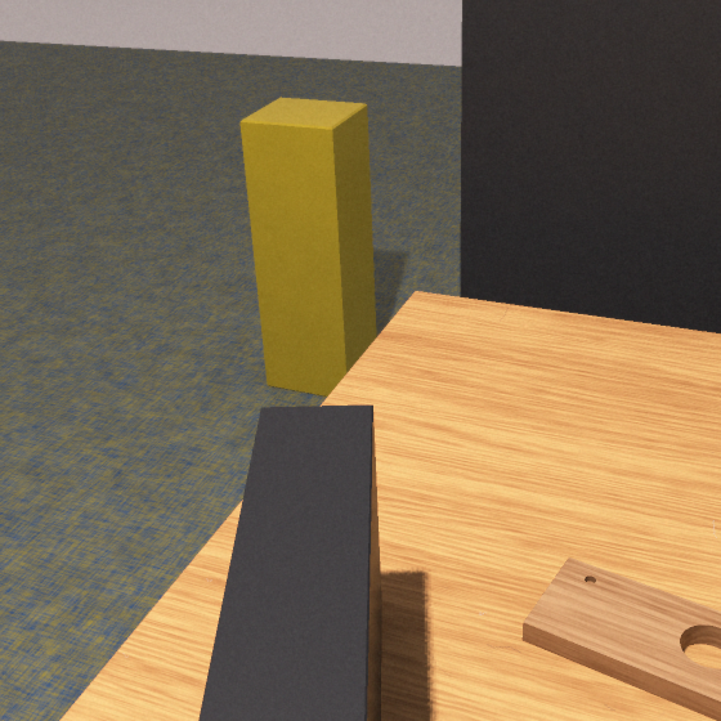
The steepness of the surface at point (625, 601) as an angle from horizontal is 0°.
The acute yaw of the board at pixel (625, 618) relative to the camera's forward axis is 55°.
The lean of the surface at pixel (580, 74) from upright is 0°.
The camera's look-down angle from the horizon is 30°.
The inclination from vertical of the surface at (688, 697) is 0°.
